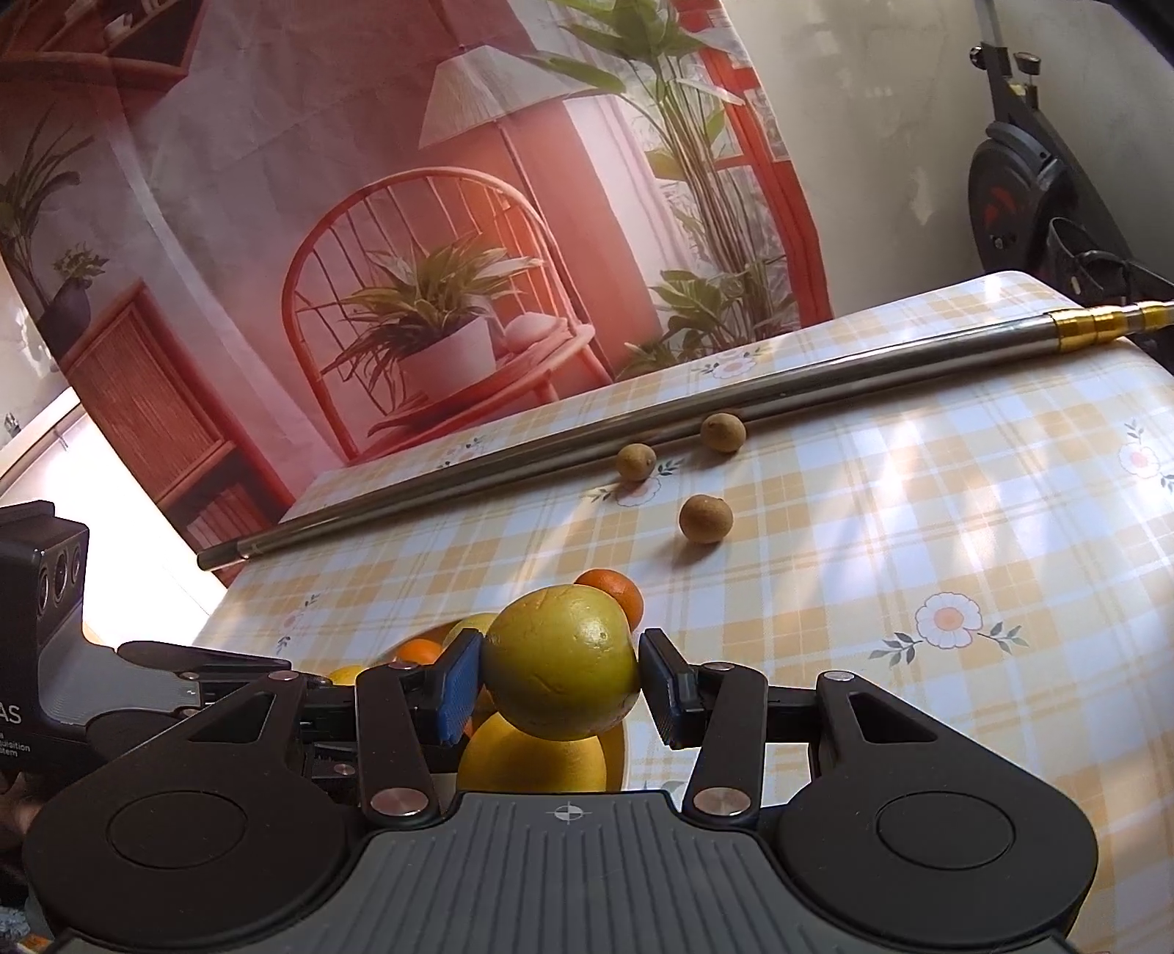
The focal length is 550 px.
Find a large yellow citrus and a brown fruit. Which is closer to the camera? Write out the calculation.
Large yellow citrus: pixel (560, 674), depth ≈ 11.6 cm
Brown fruit: pixel (706, 518), depth ≈ 27.9 cm
Comparison: 11.6 < 27.9
Answer: large yellow citrus
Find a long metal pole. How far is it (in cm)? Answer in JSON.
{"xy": [910, 362], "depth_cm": 29.5}
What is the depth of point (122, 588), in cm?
96.8
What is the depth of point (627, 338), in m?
0.850
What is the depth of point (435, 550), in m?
0.419
